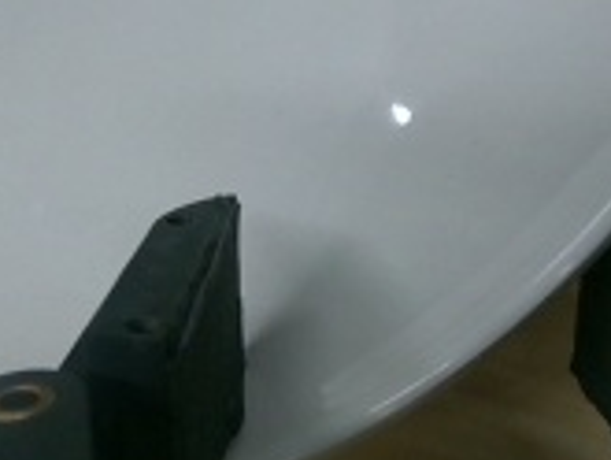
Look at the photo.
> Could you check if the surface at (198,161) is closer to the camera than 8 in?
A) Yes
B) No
A) Yes
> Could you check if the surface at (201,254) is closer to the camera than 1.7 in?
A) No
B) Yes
A) No
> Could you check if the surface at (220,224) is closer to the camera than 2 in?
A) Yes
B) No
B) No
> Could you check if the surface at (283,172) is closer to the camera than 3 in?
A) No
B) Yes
A) No
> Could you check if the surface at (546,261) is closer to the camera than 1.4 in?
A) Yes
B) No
B) No
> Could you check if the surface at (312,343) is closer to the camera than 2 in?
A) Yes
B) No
B) No
